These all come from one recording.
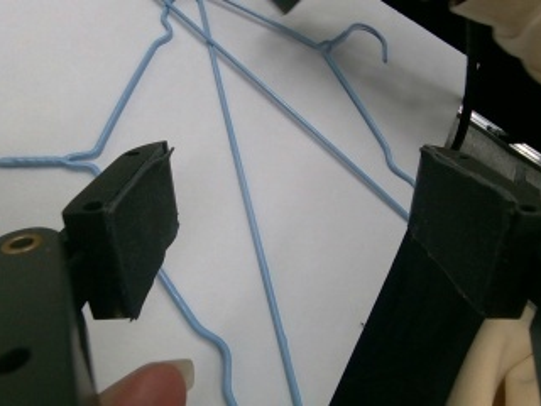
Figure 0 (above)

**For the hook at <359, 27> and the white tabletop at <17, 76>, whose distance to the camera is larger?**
the hook

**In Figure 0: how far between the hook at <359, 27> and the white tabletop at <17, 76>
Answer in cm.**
35.0 centimetres

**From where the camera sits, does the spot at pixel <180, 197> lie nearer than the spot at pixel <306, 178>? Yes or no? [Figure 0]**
yes

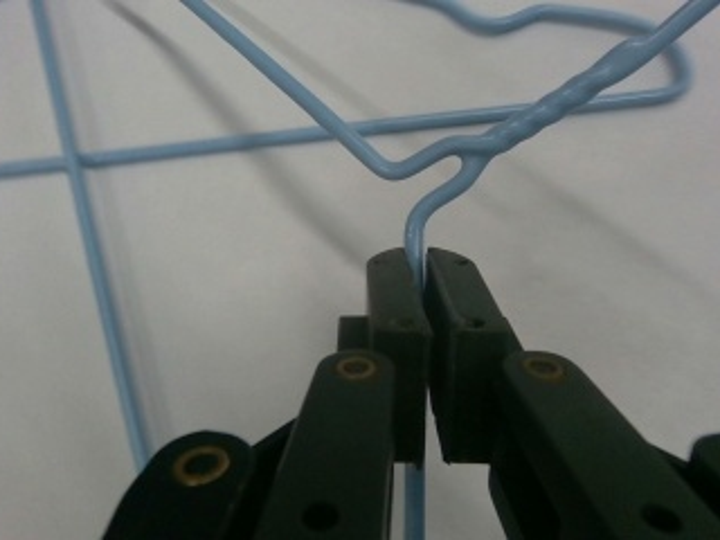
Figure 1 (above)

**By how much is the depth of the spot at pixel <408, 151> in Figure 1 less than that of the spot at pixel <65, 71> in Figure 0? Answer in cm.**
11.0 centimetres

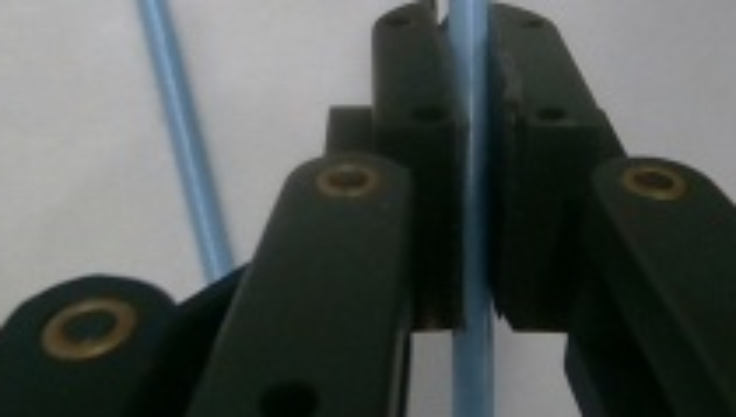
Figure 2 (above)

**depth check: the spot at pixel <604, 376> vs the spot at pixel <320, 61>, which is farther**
the spot at pixel <320, 61>

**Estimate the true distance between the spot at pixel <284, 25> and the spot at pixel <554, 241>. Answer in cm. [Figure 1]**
12.5 centimetres

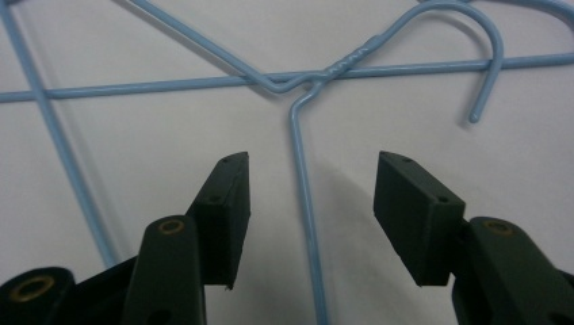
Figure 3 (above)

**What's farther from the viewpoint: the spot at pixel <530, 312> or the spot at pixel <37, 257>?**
the spot at pixel <37, 257>

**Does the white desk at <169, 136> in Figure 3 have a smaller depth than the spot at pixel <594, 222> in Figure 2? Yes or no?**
no

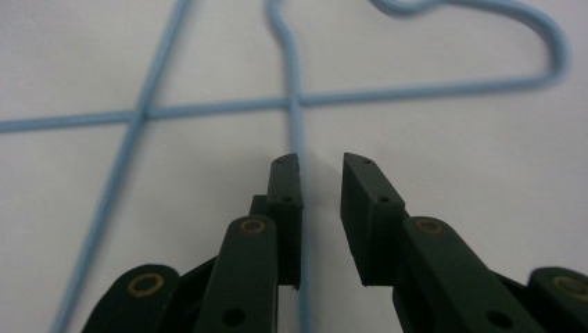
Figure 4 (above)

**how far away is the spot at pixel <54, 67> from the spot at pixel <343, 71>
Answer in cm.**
12.6 centimetres

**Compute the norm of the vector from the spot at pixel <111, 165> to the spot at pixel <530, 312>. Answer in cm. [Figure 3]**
15.6 centimetres

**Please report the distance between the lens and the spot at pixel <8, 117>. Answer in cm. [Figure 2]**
11.8 centimetres

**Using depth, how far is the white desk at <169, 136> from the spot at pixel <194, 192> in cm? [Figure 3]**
3.1 centimetres

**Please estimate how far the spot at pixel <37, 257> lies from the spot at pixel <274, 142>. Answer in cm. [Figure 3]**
12.0 centimetres

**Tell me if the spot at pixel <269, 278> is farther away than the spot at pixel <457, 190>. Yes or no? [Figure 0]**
yes

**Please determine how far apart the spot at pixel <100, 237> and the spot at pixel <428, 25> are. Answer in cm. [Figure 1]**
13.8 centimetres

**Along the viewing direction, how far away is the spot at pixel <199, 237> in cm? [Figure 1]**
16.4 centimetres

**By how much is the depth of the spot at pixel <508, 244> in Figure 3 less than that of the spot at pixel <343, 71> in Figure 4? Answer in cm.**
6.5 centimetres

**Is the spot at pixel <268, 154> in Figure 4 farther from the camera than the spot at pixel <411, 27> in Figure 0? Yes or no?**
no

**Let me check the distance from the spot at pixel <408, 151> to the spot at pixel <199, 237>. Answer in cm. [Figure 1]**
7.6 centimetres

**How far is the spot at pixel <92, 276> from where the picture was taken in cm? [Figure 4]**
13.0 centimetres

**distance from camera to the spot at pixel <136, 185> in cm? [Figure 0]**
8.8 centimetres

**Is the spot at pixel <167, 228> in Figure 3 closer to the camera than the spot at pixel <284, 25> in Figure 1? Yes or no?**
yes

